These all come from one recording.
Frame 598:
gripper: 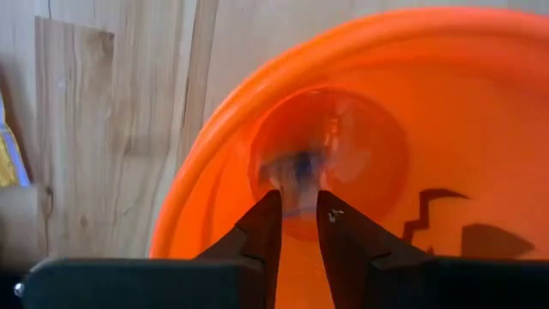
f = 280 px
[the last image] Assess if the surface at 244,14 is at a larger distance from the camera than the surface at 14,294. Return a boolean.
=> false
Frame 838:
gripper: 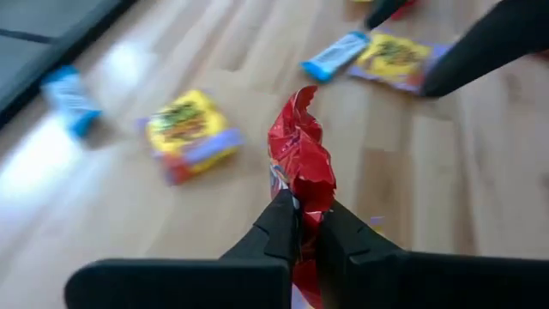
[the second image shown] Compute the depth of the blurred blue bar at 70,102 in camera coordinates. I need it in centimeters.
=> around 25.4 centimeters
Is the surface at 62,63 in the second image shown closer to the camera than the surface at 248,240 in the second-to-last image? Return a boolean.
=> false
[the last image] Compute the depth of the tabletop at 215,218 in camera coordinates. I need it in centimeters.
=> around 20.7 centimeters
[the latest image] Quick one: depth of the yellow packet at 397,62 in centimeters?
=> around 27.7 centimeters
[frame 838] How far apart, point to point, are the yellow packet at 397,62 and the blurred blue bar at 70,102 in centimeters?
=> around 31.5 centimeters
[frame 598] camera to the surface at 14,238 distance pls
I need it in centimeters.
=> around 19.1 centimeters
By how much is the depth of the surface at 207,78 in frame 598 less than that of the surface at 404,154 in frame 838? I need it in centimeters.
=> 6.6 centimeters
